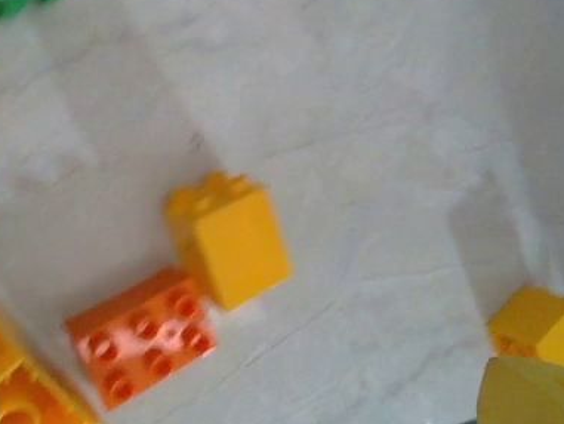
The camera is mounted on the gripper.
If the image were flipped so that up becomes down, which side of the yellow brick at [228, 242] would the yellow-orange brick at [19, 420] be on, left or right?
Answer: left
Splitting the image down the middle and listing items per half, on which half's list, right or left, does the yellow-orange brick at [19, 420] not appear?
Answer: right
